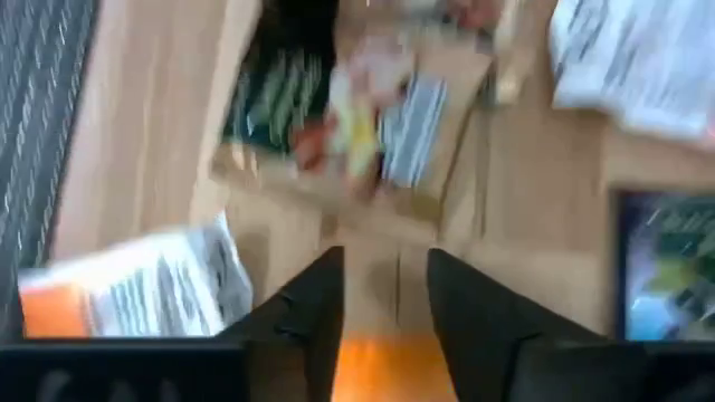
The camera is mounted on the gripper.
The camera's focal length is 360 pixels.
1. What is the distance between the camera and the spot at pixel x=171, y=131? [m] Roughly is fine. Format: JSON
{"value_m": 0.12}
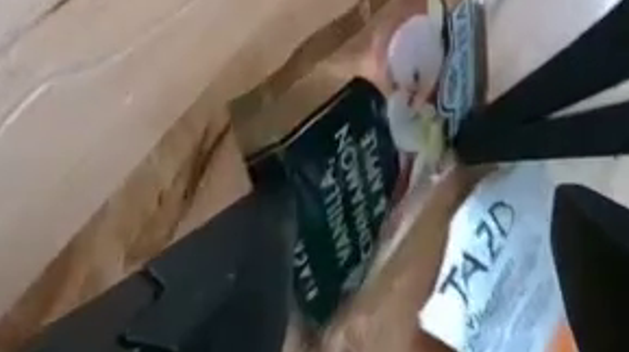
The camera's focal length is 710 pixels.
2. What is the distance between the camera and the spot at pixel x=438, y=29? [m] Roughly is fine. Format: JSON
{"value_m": 0.15}
